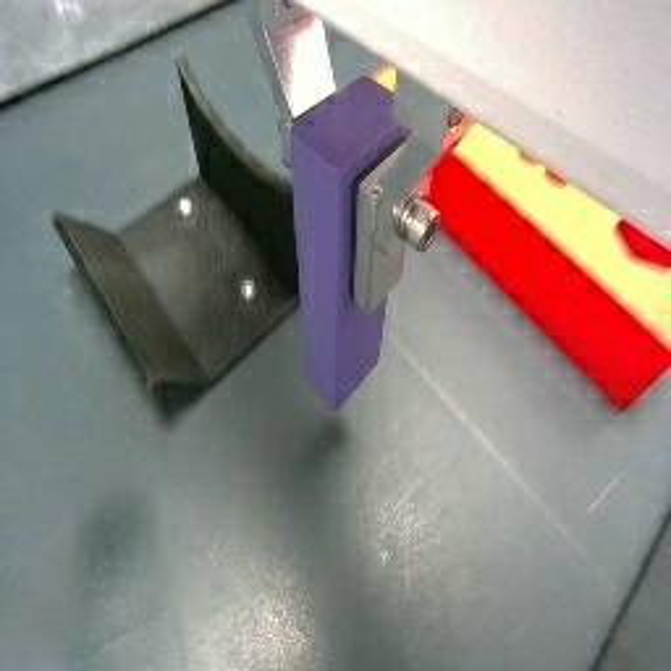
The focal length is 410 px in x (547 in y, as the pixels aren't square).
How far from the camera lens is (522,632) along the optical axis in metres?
0.19

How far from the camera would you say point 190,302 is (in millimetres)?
260

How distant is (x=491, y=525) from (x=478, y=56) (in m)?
0.19

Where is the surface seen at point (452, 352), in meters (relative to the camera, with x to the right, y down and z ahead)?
(0.078, 0.008, 0.257)

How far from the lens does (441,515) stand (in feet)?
0.70

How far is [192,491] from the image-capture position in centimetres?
21.7

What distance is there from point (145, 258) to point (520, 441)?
252 mm

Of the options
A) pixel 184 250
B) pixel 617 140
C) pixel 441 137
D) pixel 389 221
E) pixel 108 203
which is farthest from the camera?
pixel 108 203

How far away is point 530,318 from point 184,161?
275 millimetres

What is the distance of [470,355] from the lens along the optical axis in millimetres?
257

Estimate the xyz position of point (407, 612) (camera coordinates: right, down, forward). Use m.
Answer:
(0.038, 0.100, 0.195)

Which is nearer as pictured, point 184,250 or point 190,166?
point 184,250

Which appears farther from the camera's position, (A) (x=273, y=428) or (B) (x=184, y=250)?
(B) (x=184, y=250)

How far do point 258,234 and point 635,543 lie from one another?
0.828 feet

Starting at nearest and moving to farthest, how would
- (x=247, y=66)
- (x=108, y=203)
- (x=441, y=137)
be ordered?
(x=441, y=137) → (x=108, y=203) → (x=247, y=66)

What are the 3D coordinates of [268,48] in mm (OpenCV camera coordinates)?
(-18, -64, 121)

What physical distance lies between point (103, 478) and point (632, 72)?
246 millimetres

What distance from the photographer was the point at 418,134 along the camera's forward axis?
0.10 meters

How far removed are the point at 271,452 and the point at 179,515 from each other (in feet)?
0.17

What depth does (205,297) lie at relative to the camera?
0.26 metres

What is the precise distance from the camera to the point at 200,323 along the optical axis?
10.01 inches

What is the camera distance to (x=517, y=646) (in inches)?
7.45

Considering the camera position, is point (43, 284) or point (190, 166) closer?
point (43, 284)
